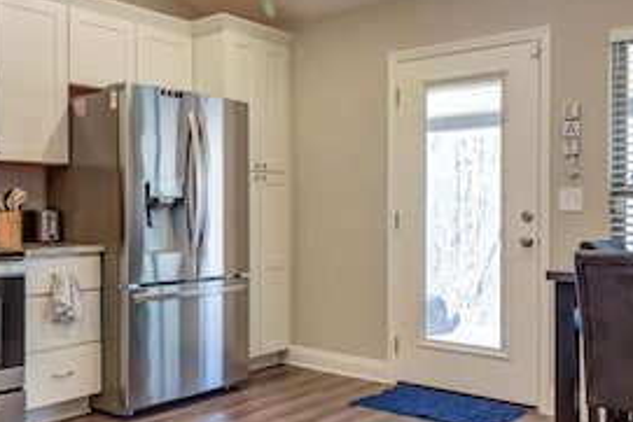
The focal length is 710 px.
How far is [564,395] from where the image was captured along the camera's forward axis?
2.27 meters

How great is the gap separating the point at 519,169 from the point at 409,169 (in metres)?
0.70

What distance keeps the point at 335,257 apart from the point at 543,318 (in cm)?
143

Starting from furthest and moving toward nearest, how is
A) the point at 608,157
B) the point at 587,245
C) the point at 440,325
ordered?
the point at 440,325, the point at 608,157, the point at 587,245

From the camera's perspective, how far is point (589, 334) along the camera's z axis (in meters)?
2.12

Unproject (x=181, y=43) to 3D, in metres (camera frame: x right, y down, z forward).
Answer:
(-0.85, -1.06, 4.53)

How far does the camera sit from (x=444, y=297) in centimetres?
425

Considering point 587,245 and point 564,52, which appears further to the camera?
point 564,52

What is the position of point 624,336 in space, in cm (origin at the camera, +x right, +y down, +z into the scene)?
(89, 37, 205)

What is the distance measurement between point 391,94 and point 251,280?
146cm

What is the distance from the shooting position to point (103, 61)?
4.10m

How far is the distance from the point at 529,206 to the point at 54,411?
2729 millimetres

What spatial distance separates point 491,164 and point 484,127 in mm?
218

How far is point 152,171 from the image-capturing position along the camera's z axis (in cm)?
380

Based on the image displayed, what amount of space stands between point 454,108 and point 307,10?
125 cm

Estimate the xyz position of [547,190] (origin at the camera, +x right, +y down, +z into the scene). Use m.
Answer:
(1.24, -0.11, 3.79)

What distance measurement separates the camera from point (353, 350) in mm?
4624

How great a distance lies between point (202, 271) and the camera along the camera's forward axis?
160 inches

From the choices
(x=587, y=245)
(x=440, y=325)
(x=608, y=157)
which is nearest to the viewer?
(x=587, y=245)

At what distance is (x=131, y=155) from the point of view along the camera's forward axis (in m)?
3.71

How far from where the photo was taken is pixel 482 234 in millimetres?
4084

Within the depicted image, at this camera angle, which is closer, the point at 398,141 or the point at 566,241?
the point at 566,241

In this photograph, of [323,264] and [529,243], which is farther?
[323,264]
